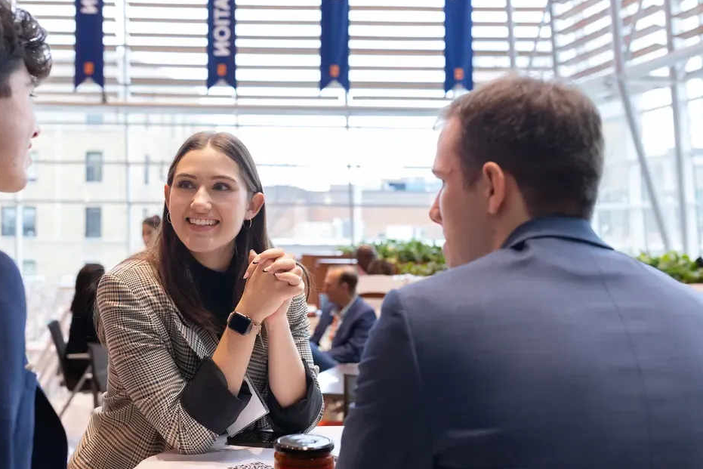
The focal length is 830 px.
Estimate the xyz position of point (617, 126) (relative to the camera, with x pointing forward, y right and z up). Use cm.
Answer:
(1546, 495, 202)

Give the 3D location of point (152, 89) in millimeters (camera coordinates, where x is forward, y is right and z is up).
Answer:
(14665, -3568, 2594)

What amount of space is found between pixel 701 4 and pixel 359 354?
819 cm

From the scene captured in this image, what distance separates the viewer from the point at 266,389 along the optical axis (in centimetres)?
219

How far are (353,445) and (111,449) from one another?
3.52 ft

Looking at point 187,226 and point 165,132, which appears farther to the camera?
point 165,132

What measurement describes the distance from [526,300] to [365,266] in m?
8.57

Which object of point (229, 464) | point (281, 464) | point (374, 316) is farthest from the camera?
point (374, 316)

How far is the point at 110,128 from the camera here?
1543cm

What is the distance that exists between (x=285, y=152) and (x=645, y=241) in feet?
21.6

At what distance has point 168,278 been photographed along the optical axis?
2166 millimetres

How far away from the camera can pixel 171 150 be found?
15.9 m

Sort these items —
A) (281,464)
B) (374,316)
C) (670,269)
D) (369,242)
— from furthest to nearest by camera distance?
(369,242)
(670,269)
(374,316)
(281,464)

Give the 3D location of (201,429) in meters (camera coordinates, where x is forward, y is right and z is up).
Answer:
(2.00, -0.36, -0.47)

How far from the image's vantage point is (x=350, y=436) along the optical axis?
1.22 meters

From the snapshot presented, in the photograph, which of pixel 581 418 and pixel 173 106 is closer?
pixel 581 418

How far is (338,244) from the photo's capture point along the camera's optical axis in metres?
15.7

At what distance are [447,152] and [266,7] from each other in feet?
45.0

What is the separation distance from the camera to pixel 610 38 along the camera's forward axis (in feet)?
46.5

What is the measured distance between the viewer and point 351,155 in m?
15.2

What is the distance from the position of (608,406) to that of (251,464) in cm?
112

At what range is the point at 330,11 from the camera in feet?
41.2
